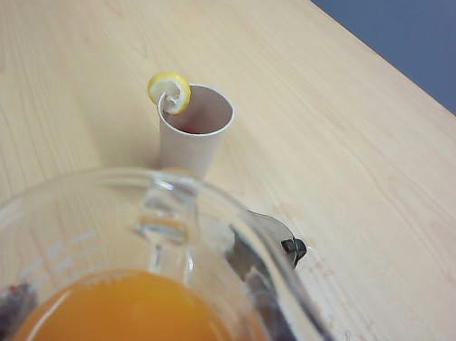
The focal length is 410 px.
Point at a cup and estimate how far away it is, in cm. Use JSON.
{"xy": [188, 139], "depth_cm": 37.4}
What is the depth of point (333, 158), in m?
0.506
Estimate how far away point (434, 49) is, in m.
1.687
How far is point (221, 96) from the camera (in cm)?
41.5
